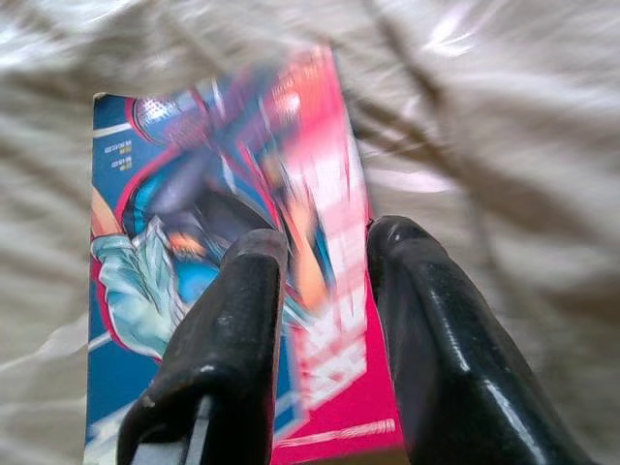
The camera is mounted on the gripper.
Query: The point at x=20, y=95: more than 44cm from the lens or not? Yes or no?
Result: no
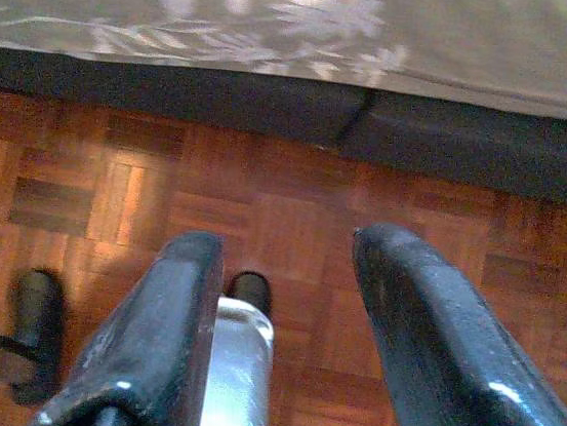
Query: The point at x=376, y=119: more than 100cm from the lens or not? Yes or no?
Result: no
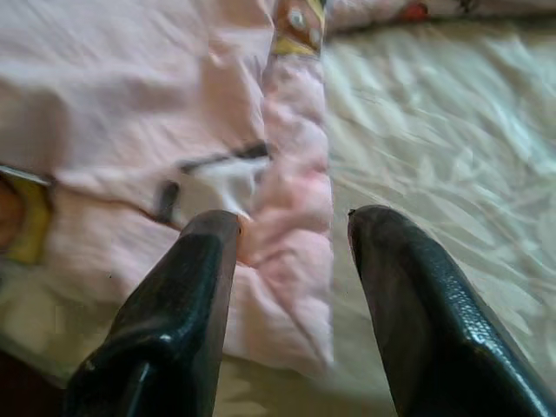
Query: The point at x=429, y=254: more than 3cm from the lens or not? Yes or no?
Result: yes
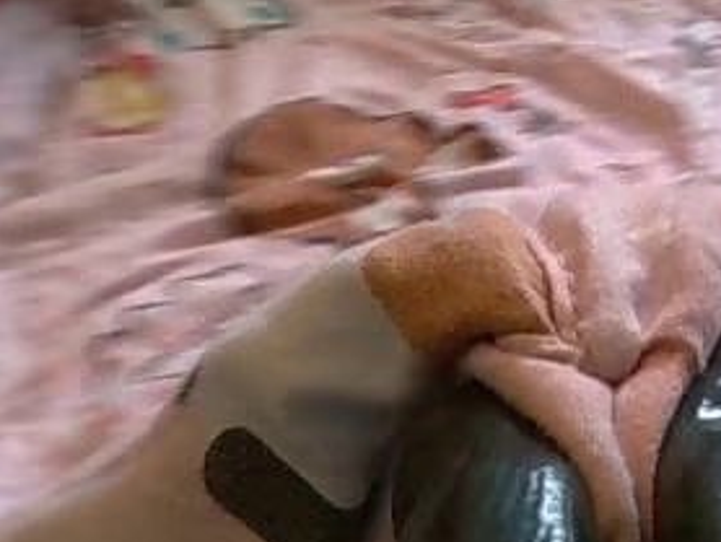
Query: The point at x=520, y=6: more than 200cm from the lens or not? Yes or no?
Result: no
